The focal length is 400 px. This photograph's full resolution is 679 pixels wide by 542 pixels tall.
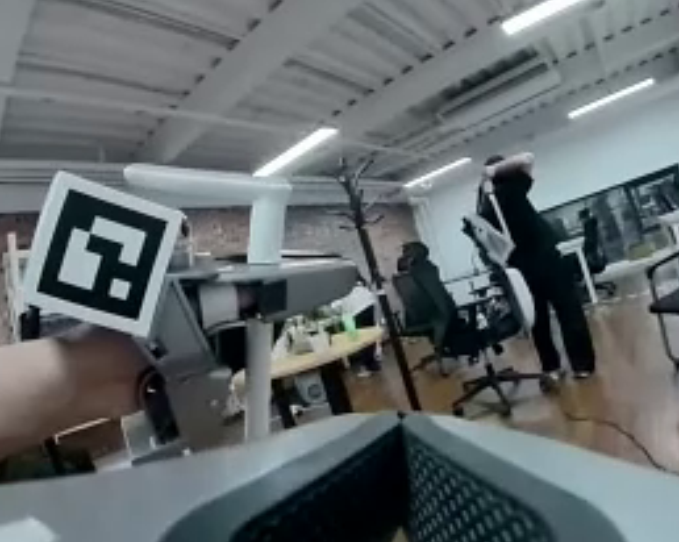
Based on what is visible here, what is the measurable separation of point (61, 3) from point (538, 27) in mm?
3654

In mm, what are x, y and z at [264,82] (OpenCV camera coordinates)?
(-724, -1686, 3391)

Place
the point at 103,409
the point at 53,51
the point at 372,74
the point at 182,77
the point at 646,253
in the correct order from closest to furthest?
the point at 103,409
the point at 53,51
the point at 182,77
the point at 372,74
the point at 646,253

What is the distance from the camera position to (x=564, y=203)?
4.97 m

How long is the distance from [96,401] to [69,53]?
122.79 inches

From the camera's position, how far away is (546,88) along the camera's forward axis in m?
3.79

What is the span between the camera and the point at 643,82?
3735 millimetres

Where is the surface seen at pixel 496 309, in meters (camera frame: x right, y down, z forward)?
(1.044, 0.277, 2.556)

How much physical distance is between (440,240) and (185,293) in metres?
5.27

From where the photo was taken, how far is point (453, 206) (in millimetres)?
5037

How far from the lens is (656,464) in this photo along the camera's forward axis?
48.86 inches

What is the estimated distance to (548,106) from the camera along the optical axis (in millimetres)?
4495

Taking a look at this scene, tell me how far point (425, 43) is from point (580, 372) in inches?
121.70

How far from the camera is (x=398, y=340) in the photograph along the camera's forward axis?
2143 millimetres

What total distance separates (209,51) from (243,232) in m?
2.51

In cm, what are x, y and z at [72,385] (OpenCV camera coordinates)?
(-15.0, 6.6, 20.9)

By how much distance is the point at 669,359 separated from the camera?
1.87 meters

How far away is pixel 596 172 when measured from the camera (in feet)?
14.96

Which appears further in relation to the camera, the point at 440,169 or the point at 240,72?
the point at 440,169

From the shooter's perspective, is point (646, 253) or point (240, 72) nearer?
point (240, 72)

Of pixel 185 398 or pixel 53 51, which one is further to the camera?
pixel 53 51

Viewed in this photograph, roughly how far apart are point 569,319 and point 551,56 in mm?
3418

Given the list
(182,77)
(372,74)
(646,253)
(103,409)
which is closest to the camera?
(103,409)
